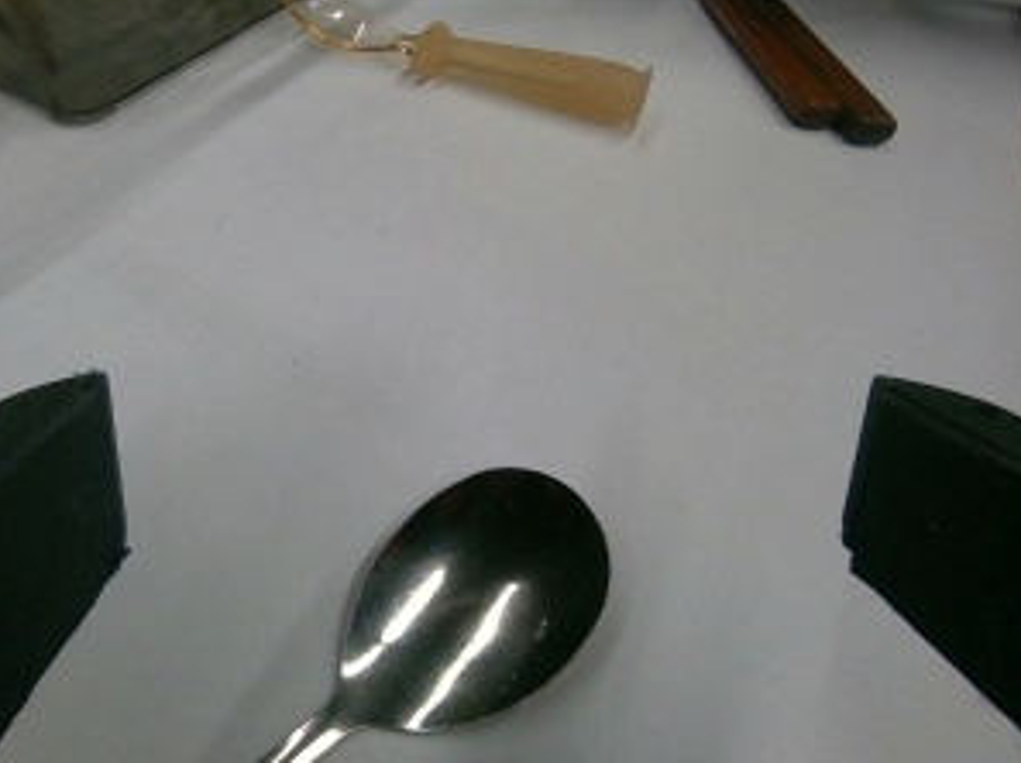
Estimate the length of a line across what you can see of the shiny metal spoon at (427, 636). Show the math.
True size: about 3.1 cm
Opposite edges: (368, 577), (499, 709)
Size in pixels = sqrt((499 - 368)^2 + (709 - 577)^2) = 186 px
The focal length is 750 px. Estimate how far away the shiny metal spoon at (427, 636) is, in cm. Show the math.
Distance from the camera = focal length * true size / size in pixels = 750 * 3.1 / 186 = 12.5 cm
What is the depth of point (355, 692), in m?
0.12
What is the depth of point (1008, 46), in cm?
34.0
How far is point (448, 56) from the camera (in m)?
0.26
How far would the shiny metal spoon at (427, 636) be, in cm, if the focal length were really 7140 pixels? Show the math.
Distance from the camera = focal length * true size / size in pixels = 7140 * 3.1 / 186 = 119.0 cm
